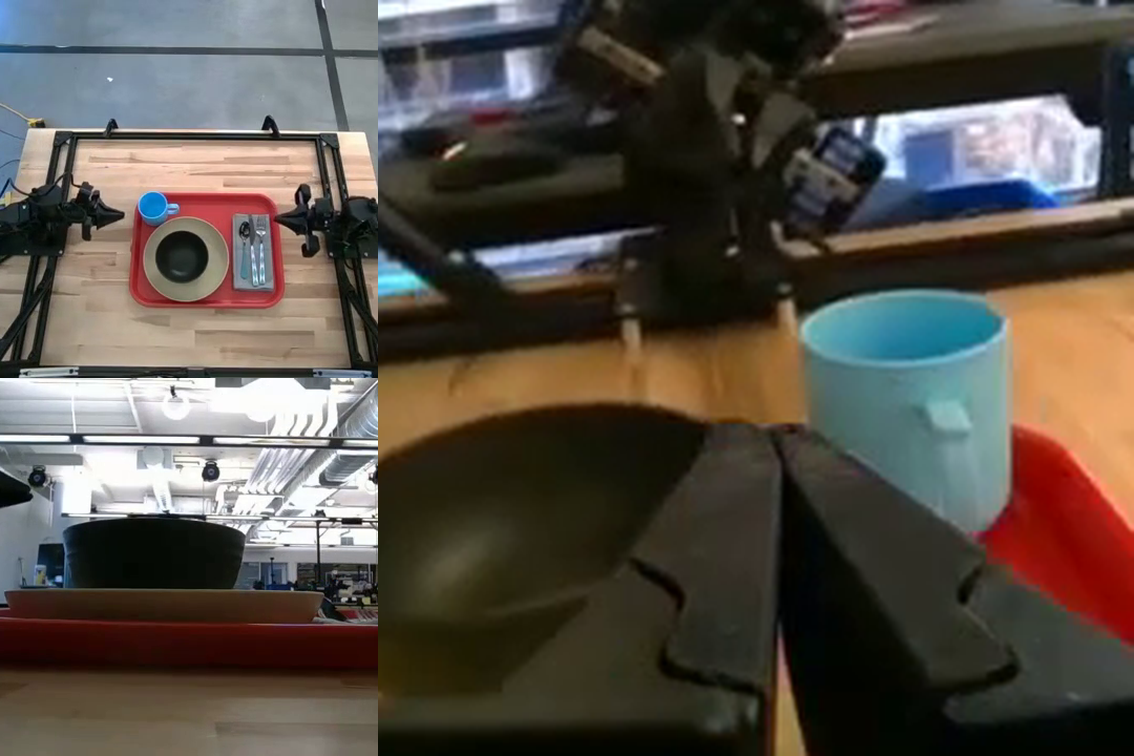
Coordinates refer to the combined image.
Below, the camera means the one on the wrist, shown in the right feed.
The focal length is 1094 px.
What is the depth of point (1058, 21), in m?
0.988
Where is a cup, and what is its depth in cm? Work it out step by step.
Location: (910, 401)
Opposite edges: (810, 413), (1011, 413)
Size in pixels = 1011 - 810 = 201 px
Actual size ≈ 7.9 cm
Distance = focal length × actual size / size in pixels = 1094 × 7.9 / 201 = 43.0 cm
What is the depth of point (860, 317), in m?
0.487
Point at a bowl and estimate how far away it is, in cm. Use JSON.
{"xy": [484, 535], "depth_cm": 41.1}
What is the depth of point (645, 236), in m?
0.834
